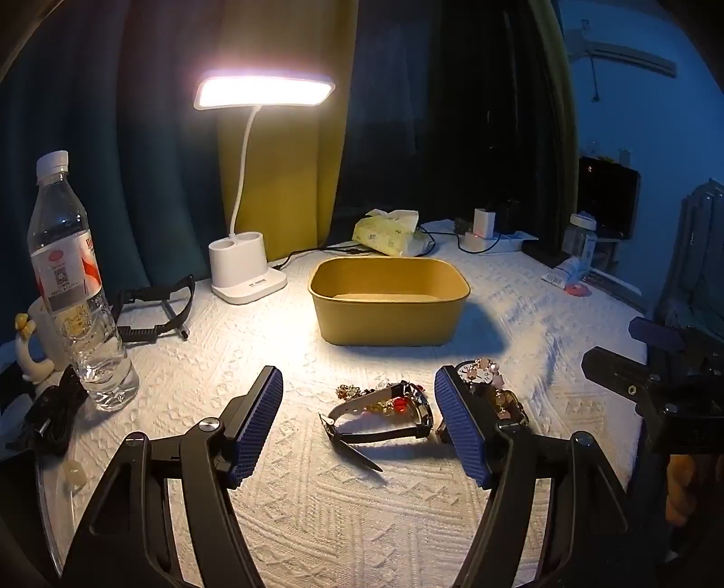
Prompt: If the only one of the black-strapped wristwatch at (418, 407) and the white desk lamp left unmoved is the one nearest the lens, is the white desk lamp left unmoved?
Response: no

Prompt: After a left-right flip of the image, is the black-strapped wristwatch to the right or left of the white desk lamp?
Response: left

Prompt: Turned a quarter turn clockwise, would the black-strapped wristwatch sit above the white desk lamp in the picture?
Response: no

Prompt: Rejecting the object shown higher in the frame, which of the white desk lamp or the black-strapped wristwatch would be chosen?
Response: the black-strapped wristwatch

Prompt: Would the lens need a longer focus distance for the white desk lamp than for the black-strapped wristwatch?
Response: yes

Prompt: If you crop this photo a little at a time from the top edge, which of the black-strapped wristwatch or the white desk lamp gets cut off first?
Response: the white desk lamp

